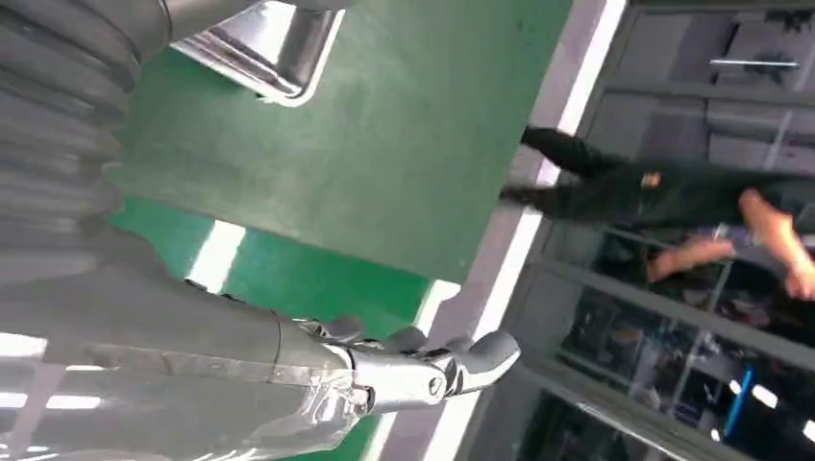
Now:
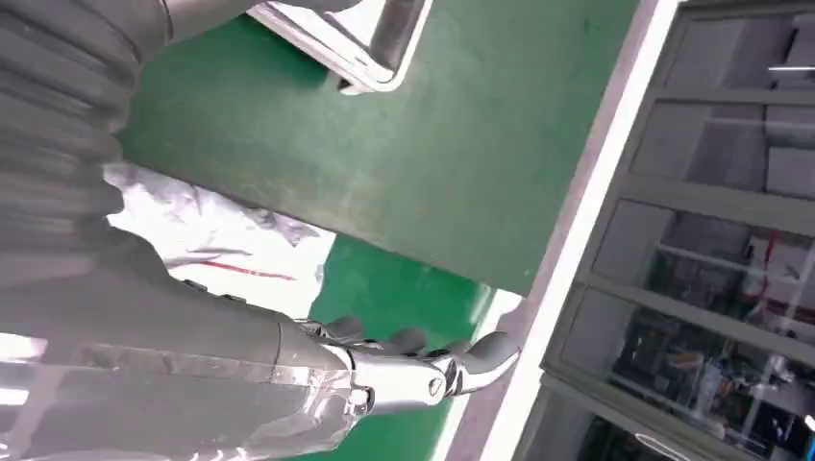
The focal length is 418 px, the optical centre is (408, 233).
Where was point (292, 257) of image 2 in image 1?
[218, 257]
